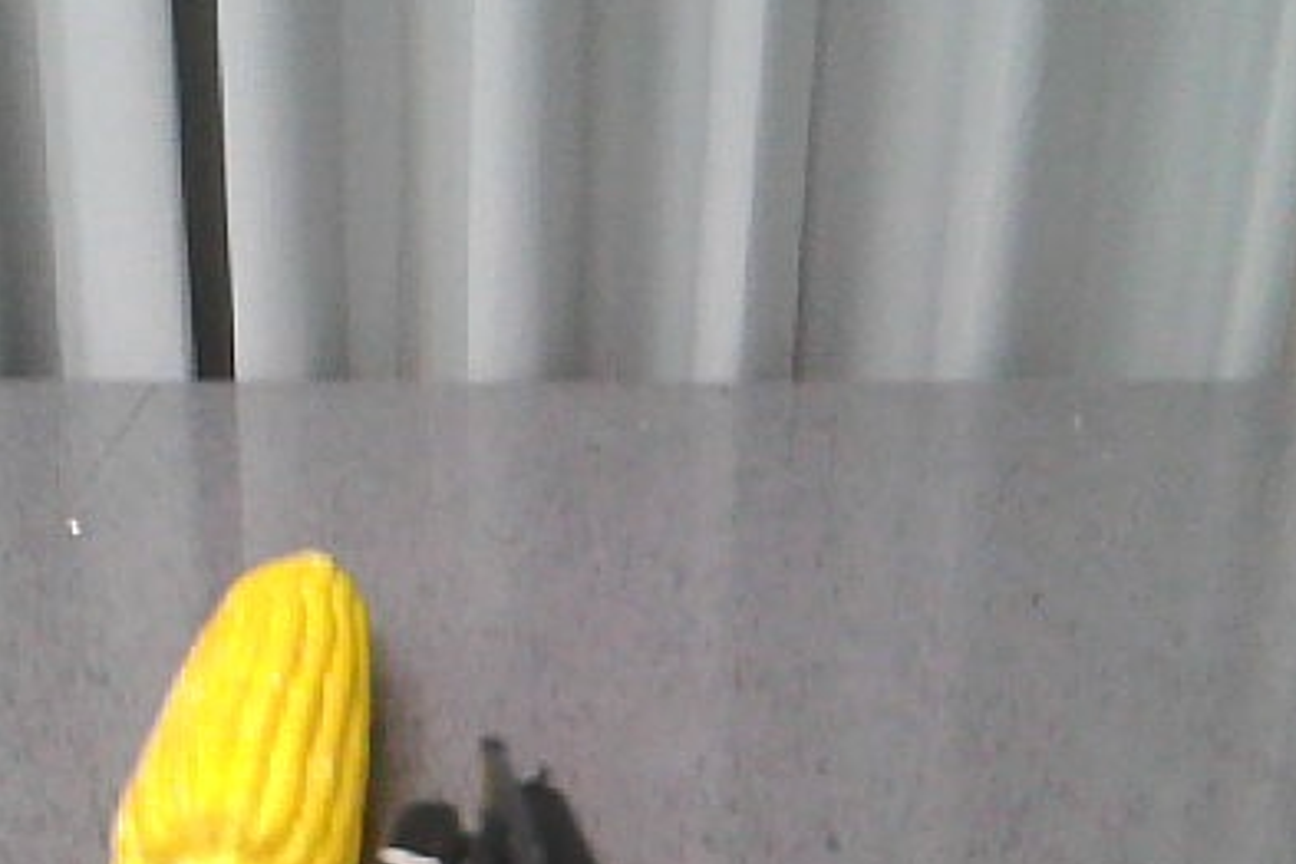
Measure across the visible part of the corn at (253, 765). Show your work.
True span ≈ 4.9 cm
Opposite edges: (138, 756), (365, 775)
Apparent span = √((365 − 138)² + (775 − 756)²) = 228 px
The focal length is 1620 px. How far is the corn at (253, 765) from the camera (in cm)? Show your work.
Distance from the camera = focal length × true span ÷ apparent span = 1620 × 4.9 ÷ 228 = 34.8 cm
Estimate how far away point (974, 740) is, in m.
0.437
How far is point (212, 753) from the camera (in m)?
0.341
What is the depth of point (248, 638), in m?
0.395
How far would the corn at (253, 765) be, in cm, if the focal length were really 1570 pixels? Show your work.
Distance from the camera = focal length × true span ÷ apparent span = 1570 × 4.9 ÷ 228 = 33.7 cm
